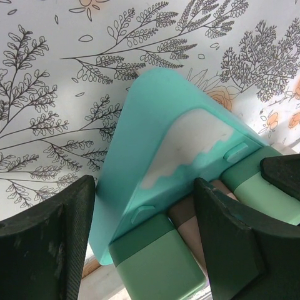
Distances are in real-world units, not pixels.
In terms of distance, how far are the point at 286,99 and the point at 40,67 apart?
0.199 m

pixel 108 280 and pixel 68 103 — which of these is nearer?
pixel 68 103

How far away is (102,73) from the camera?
0.410ft

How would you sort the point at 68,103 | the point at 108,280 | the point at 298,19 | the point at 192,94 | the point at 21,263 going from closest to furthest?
the point at 21,263, the point at 192,94, the point at 68,103, the point at 298,19, the point at 108,280

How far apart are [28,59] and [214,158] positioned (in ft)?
0.348

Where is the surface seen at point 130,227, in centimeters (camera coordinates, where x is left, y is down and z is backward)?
(1.1, 4.5, -14.3)

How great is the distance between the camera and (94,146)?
0.485 ft

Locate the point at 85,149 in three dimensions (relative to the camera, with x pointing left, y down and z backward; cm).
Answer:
(3.9, -0.1, -14.6)

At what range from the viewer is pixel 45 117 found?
12.4 cm

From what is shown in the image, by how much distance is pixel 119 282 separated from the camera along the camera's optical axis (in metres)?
0.206

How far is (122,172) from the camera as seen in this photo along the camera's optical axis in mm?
122

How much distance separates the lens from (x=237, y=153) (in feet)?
0.474

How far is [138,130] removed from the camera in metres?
0.107

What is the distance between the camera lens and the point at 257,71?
7.05 inches

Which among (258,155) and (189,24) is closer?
(189,24)

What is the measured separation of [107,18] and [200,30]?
0.182 ft

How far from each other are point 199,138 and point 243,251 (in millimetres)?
57
